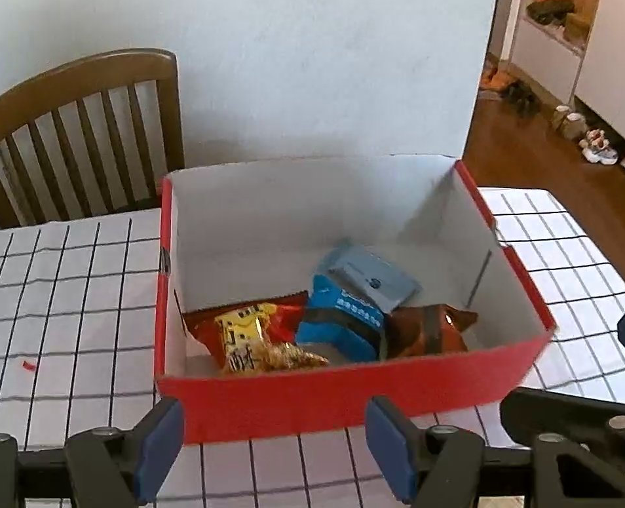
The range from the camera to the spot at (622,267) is 65 inches.
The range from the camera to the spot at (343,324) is 15 inches.
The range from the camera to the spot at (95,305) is 17 inches.
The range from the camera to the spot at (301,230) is 19 inches.
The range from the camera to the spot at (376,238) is 20 inches.
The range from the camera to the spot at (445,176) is 18 inches.
